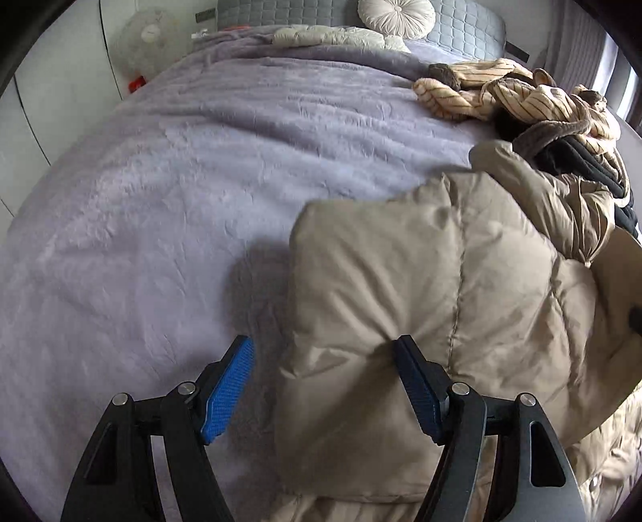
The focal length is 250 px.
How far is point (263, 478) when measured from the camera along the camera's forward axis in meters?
0.10

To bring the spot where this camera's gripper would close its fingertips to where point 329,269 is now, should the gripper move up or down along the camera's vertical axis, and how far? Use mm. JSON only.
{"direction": "up", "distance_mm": 37}

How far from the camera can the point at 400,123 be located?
0.30 meters

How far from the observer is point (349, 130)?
0.27 meters

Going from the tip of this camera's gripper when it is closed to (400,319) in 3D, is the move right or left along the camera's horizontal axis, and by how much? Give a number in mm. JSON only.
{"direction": "right", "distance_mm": 35}

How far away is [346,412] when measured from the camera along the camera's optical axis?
3.74 inches

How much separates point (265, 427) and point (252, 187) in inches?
7.70

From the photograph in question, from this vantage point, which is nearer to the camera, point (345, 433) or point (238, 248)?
point (345, 433)

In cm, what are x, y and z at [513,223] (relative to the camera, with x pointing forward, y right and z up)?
(14.1, 14.0, 3.7)

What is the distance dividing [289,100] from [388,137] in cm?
18.0

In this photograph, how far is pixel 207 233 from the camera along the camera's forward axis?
0.19 metres

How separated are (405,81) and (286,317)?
637 millimetres

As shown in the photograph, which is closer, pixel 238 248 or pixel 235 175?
pixel 238 248

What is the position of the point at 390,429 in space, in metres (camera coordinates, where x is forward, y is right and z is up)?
(0.088, 0.028, -0.066)

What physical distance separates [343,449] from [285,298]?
0.327 feet

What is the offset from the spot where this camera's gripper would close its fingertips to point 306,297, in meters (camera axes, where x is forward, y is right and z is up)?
(-0.019, -0.008, 0.024)

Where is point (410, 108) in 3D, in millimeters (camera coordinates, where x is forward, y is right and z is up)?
(339, 148, 283)

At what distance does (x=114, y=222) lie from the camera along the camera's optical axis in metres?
0.19

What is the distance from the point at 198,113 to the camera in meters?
0.32

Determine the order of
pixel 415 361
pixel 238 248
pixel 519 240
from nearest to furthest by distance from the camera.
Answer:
pixel 415 361, pixel 519 240, pixel 238 248

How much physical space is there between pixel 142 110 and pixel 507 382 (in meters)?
0.78

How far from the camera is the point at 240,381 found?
98mm

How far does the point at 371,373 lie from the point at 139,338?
6.20 inches

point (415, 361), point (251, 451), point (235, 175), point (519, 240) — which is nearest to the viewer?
point (415, 361)

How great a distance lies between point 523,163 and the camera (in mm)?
165

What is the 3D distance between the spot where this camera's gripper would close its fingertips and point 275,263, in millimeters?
69

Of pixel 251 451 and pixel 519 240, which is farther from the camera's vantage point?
pixel 519 240
